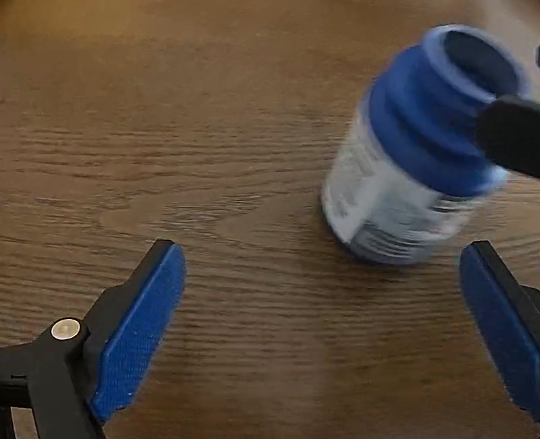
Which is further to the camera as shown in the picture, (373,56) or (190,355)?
(373,56)

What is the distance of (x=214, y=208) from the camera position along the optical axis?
0.186 metres

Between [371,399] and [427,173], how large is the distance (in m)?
0.094

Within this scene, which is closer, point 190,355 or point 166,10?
point 190,355

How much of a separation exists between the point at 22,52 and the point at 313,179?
196mm

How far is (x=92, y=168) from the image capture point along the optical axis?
18.5 cm

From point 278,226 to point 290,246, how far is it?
0.036 feet

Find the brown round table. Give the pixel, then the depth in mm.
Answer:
(122, 110), 204 mm

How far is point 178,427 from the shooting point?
0.140 meters

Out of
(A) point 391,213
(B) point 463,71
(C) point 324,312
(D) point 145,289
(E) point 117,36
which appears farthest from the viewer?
(E) point 117,36

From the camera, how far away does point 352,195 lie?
15.6 centimetres

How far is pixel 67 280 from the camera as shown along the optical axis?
0.159 metres

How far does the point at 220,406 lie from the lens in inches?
5.76

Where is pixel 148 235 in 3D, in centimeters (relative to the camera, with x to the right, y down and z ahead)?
(-5.2, 0.8, 17.5)

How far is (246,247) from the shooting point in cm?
18.0

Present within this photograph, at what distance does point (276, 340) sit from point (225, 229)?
5.3 cm

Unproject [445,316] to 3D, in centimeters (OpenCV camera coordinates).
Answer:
(7.7, 4.7, 17.5)

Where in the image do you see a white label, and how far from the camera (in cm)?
[397, 206], 14.0 cm

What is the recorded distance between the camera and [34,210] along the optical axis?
170 millimetres
